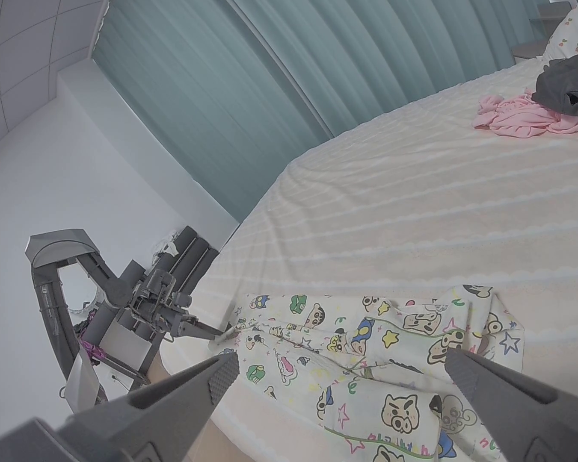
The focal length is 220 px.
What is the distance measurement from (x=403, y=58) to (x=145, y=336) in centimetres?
299.0

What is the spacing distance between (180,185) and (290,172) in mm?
1623

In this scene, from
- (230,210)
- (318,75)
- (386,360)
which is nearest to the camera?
(386,360)

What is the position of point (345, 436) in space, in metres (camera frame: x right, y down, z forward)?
(0.050, 0.224, 0.177)

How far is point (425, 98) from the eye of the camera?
87.0 cm

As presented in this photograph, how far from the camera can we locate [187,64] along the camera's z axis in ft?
5.187

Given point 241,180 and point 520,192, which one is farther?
point 241,180

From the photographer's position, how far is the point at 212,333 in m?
0.499

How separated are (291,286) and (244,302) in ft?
0.471

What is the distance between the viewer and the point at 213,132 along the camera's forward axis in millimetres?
2000

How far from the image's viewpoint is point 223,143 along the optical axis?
6.735ft

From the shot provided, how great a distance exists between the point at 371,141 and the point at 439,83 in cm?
75.0

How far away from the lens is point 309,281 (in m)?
0.476

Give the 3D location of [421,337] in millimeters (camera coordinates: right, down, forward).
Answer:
(137, 113, 190)

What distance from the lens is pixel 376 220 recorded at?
0.464 metres

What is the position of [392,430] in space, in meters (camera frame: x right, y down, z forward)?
(0.091, 0.196, 0.150)

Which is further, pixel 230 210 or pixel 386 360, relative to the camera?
pixel 230 210

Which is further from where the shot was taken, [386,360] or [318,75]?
[318,75]

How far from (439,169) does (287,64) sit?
1.369 metres

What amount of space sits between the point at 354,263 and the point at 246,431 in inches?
14.61

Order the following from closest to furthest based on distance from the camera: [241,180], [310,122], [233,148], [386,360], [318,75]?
[386,360] < [318,75] < [310,122] < [233,148] < [241,180]

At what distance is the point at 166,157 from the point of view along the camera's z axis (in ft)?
7.764

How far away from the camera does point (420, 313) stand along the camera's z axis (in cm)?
23.2
